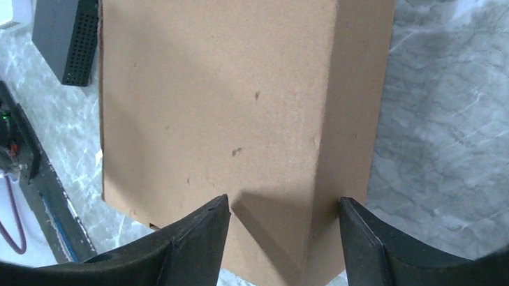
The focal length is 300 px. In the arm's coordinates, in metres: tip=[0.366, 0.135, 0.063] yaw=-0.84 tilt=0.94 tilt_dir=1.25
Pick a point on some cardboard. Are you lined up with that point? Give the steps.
Cardboard: pixel (241, 80)
Spot straight below the gripper: (284, 203)
Error right in the image: about -0.014 m
Error up in the image: about 0.059 m
Image right, in the arm's axes = (cos(yaw), sin(yaw)) = (cos(-0.84), sin(-0.84)) = (0.667, -0.745)
Image up, in the arm's axes = (-sin(yaw), cos(yaw)) = (0.745, 0.667)
Move = error right * image right + error up * image up = -0.014 * (0.667, -0.745) + 0.059 * (0.745, 0.667) = (0.035, 0.050) m
Goal = tip + move = (0.366, 0.135) + (0.035, 0.050) = (0.401, 0.185) m
Length of the move = sqrt(0.035^2 + 0.050^2) = 0.061 m
Lined up (within 0.02 m)? 0.061 >= 0.02, so no
